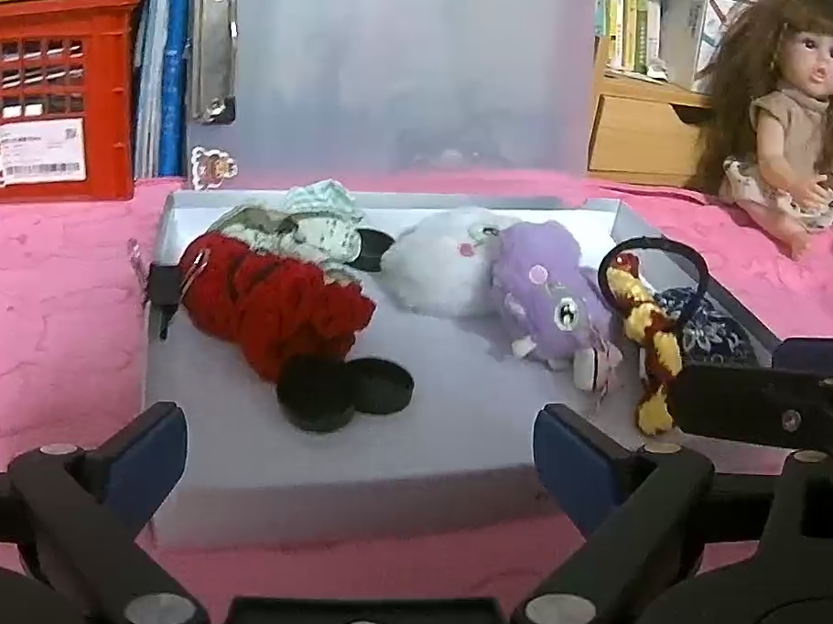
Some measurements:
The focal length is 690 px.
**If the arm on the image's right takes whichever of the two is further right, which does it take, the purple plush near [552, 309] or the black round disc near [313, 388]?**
the purple plush

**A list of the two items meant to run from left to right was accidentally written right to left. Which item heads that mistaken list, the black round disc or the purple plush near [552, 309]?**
the purple plush

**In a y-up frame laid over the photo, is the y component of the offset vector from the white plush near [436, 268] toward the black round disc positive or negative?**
negative

